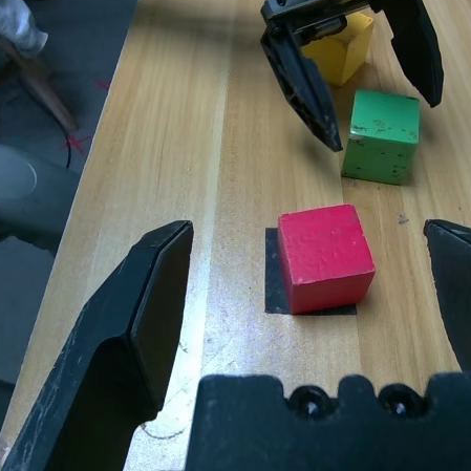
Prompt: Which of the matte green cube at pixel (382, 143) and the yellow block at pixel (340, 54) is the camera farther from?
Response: The yellow block.

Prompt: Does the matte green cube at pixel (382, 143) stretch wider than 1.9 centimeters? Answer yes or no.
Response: Yes.

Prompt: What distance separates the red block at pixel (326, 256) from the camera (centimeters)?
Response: 19.9 centimeters.

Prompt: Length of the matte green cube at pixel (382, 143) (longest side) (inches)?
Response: 2.1 inches.

